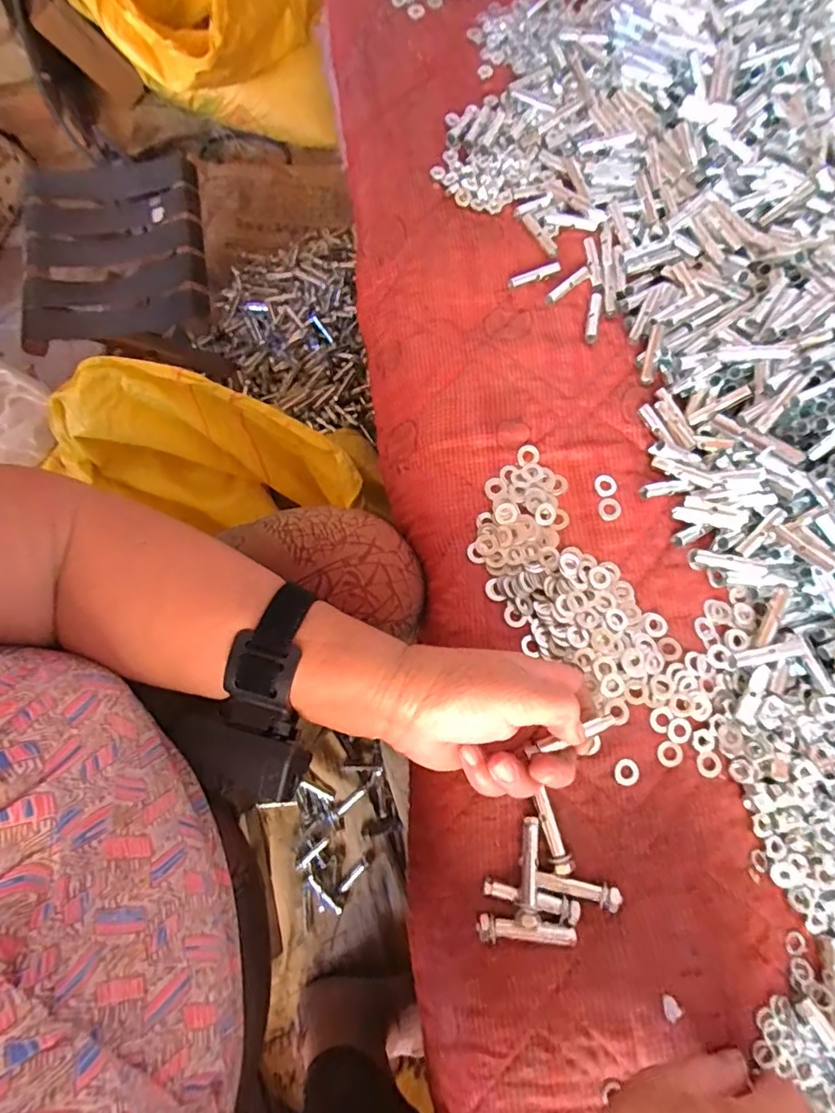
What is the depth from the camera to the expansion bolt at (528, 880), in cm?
31.9
